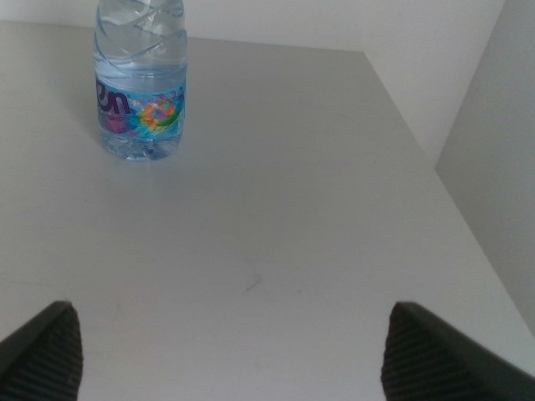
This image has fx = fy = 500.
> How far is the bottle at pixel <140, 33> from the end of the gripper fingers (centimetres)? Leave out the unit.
25.3
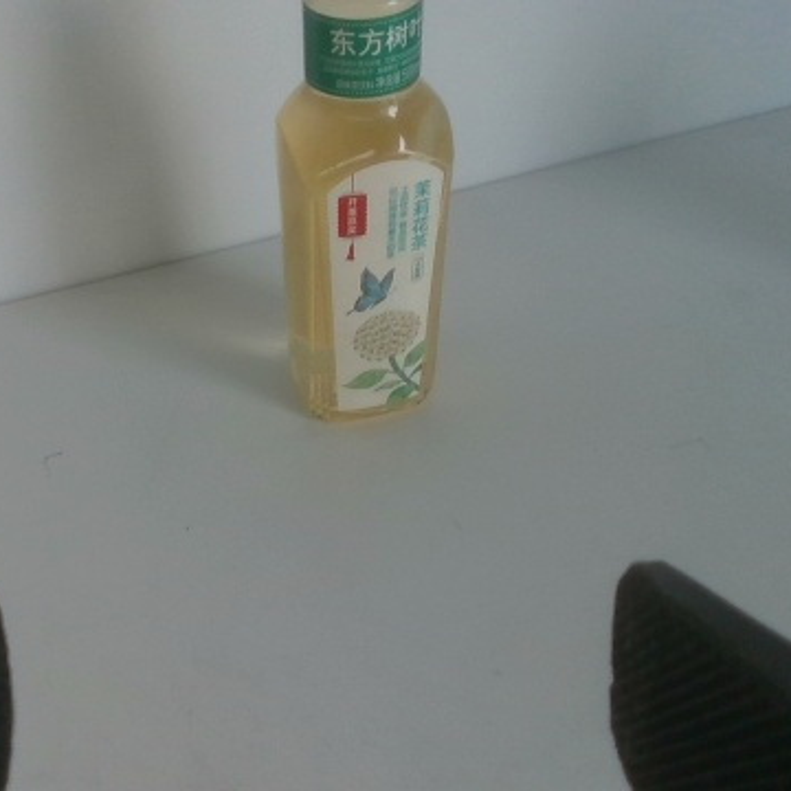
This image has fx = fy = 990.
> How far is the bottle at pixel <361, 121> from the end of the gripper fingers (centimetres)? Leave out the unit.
24.4
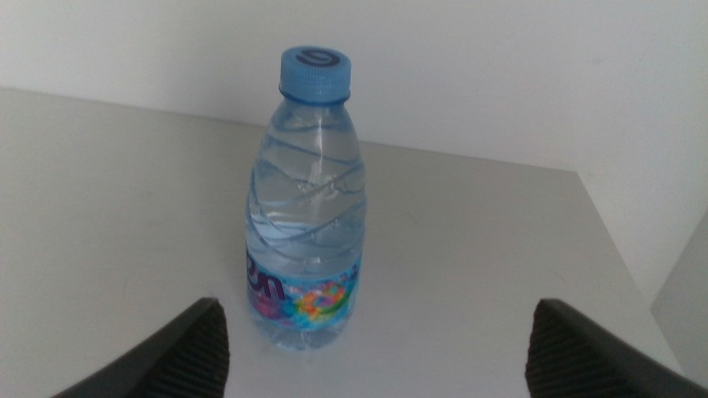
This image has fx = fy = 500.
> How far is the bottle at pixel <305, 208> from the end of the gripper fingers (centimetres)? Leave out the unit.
12.9
